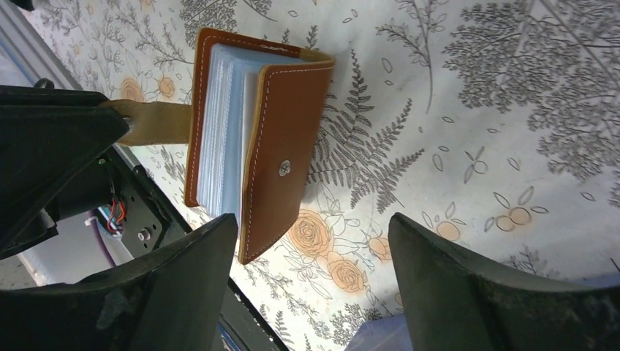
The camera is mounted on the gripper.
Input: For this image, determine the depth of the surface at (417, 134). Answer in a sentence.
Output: The surface at (417, 134) appears at a camera distance of 17.3 centimeters.
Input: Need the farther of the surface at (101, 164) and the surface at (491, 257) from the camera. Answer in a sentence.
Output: Between the surface at (491, 257) and the surface at (101, 164), the one that lies farther from the camera is the surface at (101, 164).
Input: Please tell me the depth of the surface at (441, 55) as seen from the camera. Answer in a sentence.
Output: From the lens, the surface at (441, 55) is about 15.6 centimeters away.
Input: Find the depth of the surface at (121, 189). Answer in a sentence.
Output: The surface at (121, 189) lies at roughly 34.7 centimeters from the camera.
